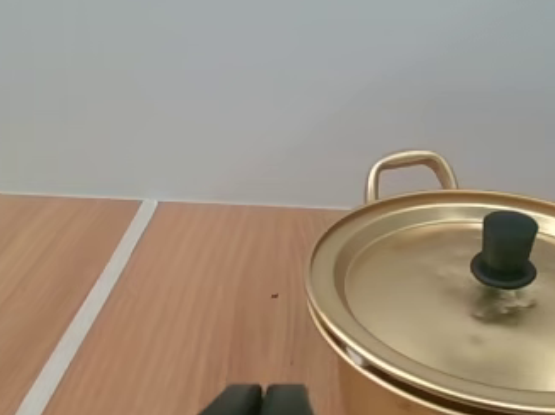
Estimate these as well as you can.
Question: Which is closer: pixel (x=102, y=283), pixel (x=56, y=370)?
A. pixel (x=56, y=370)
B. pixel (x=102, y=283)
Answer: A. pixel (x=56, y=370)

Question: What depth would a depth sensor at the camera report for pixel (x=530, y=11)?
A. 415 mm
B. 284 mm
Answer: A. 415 mm

Question: For this image, is pixel (x=311, y=361) less than 140 mm away from the camera?
A. No
B. Yes
Answer: A. No

Question: Estimate depth: pixel (x=370, y=363).
A. 234 mm
B. 453 mm
C. 62 mm
D. 121 mm
Answer: A. 234 mm

Question: What depth does the camera see pixel (x=87, y=285) at?
A. 411 mm
B. 240 mm
Answer: A. 411 mm

Question: How far into the scene is pixel (x=131, y=212), counting from the camera?
A. 497 mm
B. 735 mm
C. 336 mm
Answer: A. 497 mm

Question: Distance from pixel (x=102, y=283) to pixel (x=311, y=361)?
A. 477 mm
B. 264 mm
C. 860 mm
D. 146 mm
Answer: D. 146 mm

